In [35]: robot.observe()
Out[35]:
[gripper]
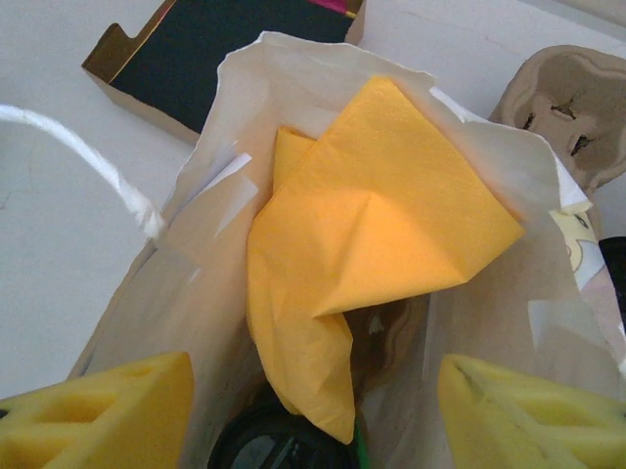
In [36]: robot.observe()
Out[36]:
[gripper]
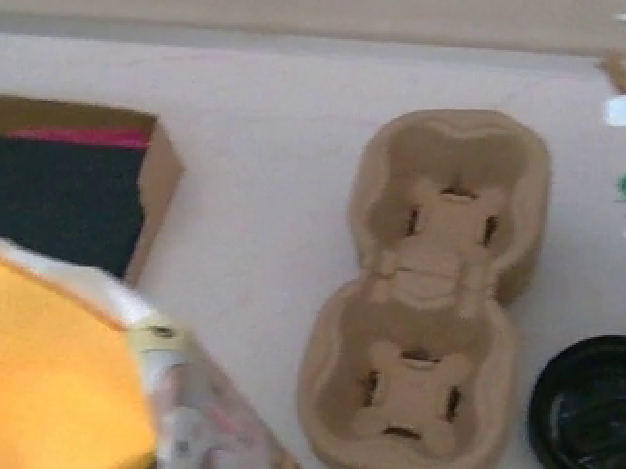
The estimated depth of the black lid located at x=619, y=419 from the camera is 40 cm.
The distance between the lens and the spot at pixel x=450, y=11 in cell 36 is 61 cm.
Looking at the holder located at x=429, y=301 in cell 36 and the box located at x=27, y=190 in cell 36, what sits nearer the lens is the holder.
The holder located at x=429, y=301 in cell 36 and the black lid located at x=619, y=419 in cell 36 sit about 12 cm from each other.
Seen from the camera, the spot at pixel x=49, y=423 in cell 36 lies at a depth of 25 cm.
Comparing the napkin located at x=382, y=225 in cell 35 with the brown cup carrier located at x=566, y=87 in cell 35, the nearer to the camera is the napkin.
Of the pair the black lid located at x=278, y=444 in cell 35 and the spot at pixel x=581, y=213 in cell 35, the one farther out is the black lid located at x=278, y=444 in cell 35.
